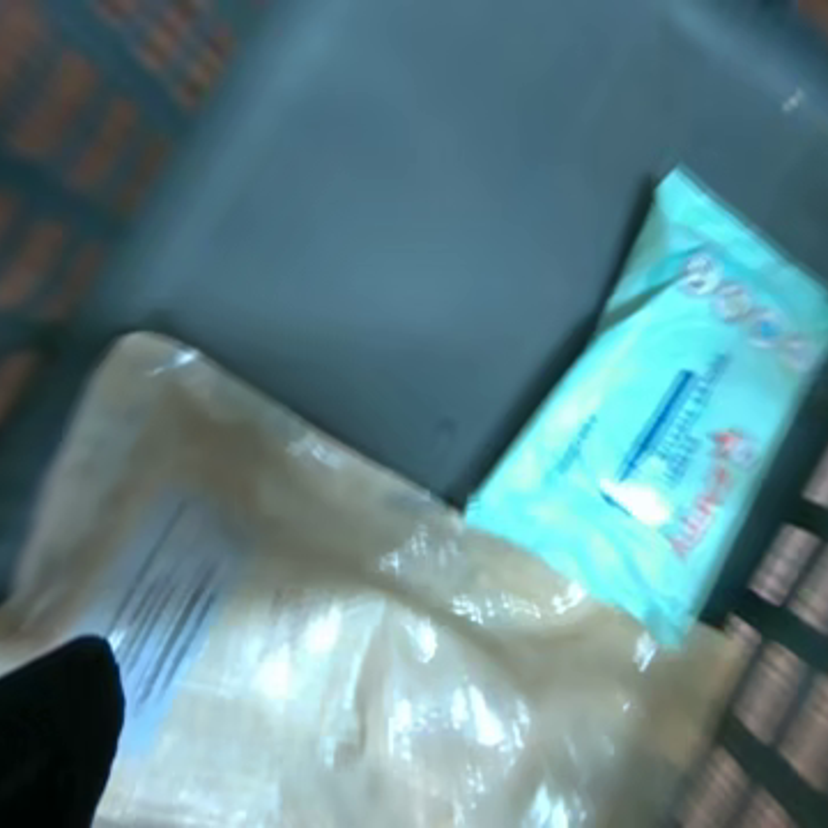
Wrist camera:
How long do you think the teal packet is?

5.1 inches

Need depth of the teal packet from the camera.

9.4 inches

